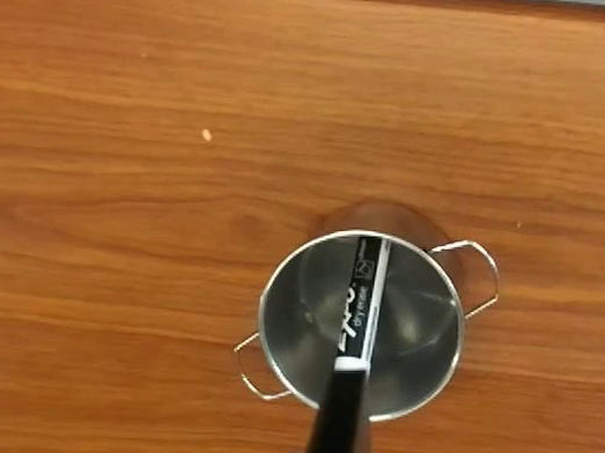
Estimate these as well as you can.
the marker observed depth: 40.6 cm.
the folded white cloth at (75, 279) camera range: No folded white cloth visible.
